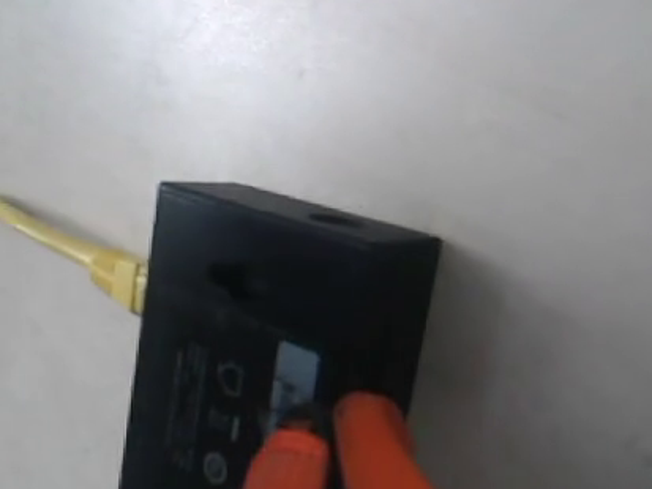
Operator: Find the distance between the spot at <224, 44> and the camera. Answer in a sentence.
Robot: I'd say 180 mm.
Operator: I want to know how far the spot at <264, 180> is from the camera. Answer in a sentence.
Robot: It's roughly 175 mm from the lens.
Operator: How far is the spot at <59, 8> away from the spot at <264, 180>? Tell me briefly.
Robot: Roughly 89 mm.
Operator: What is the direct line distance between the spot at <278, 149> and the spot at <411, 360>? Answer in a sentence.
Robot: That's roughly 58 mm.
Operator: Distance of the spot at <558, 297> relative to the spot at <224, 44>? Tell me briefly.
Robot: About 95 mm.
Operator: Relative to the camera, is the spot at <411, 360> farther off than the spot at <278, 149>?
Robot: No.
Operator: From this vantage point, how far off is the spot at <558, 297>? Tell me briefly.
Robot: Close to 136 mm.
